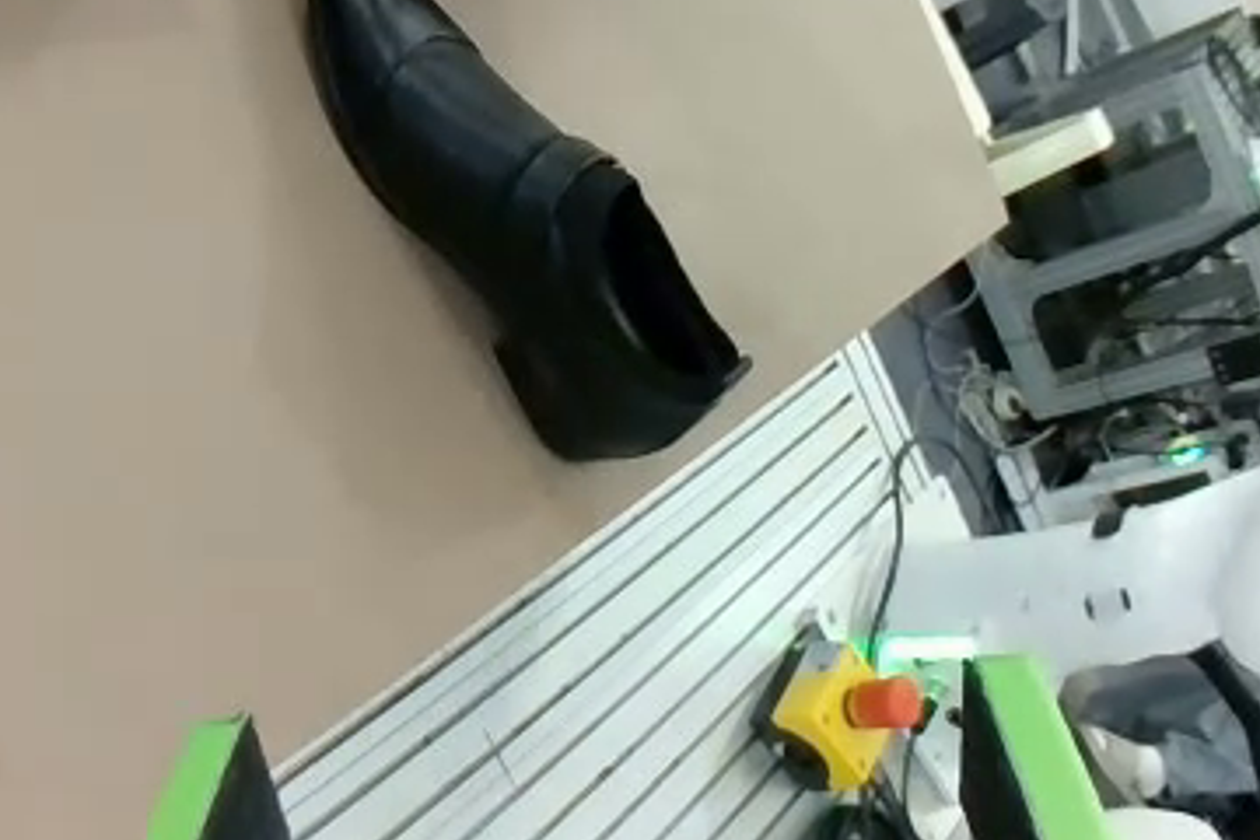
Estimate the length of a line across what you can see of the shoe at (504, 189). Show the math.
True size ~ 8.2 cm
Opposite edges: (427, 243), (577, 139)
Size in the image = sqrt((577 - 427)**2 + (243 - 139)**2) = 183 px
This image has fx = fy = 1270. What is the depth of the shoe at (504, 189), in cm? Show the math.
Distance = focal length * true size / size in the image = 1270 * 8.2 / 183 = 56.9 cm
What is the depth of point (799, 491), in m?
0.95
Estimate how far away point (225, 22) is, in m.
0.53
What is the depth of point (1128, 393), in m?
2.58
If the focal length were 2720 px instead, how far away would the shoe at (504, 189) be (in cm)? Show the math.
Distance = focal length * true size / size in the image = 2720 * 8.2 / 183 = 121.9 cm
